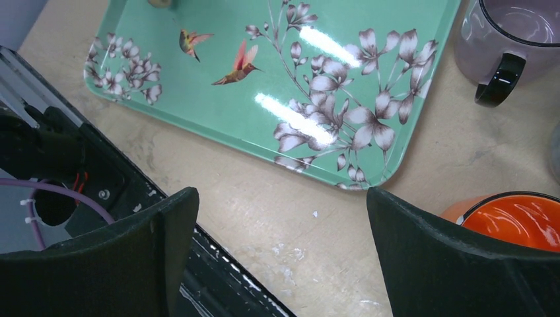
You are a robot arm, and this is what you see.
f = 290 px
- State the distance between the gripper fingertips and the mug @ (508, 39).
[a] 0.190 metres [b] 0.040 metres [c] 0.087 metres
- [a] 0.190 metres
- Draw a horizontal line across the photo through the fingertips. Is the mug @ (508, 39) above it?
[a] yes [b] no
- [a] yes
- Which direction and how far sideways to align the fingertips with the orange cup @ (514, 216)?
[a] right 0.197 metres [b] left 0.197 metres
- [a] right 0.197 metres
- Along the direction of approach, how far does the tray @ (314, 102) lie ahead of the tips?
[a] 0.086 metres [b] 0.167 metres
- [b] 0.167 metres
